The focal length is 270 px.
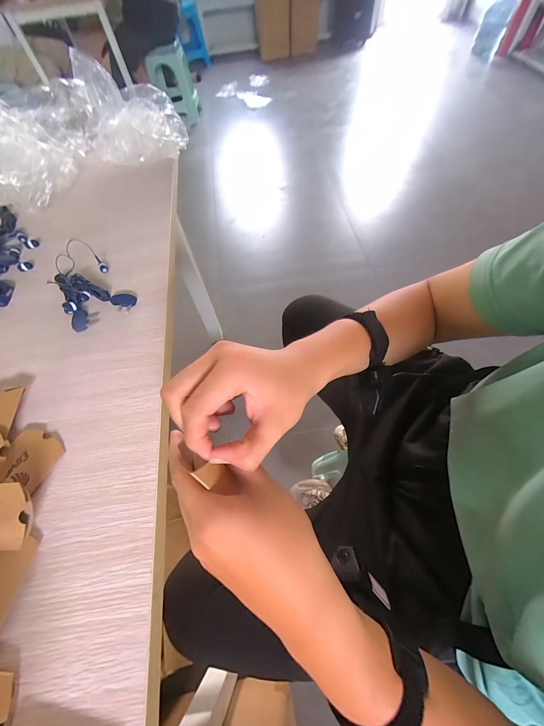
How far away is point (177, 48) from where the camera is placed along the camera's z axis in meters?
1.42

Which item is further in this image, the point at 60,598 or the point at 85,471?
the point at 85,471

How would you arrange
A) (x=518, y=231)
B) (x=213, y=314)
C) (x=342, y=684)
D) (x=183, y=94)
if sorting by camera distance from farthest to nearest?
(x=183, y=94), (x=518, y=231), (x=213, y=314), (x=342, y=684)

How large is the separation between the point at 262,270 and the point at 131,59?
1388 mm

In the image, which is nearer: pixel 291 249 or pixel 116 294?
pixel 116 294

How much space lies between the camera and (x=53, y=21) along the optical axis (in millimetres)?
1523

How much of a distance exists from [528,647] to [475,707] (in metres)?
0.06

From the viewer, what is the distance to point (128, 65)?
4.954 ft

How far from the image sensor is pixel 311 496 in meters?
0.76

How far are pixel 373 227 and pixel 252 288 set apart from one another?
0.66m

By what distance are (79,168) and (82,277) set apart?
1.163ft

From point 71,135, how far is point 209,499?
74.4 cm

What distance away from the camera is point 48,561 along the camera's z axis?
0.24 metres

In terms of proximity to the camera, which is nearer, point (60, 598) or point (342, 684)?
point (342, 684)

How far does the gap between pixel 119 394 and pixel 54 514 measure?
127 mm

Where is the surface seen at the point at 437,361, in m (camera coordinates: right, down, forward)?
(0.295, -0.003, 0.484)

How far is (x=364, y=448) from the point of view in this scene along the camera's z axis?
0.45 meters

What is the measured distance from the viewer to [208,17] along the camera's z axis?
1.12m

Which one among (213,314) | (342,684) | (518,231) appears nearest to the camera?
(342,684)

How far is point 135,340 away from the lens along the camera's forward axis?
0.36m

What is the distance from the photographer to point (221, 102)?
1647mm

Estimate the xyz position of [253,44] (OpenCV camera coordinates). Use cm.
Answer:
(-7.7, -130.6, 111.3)

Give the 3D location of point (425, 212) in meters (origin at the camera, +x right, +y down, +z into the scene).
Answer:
(0.731, -0.716, 1.291)
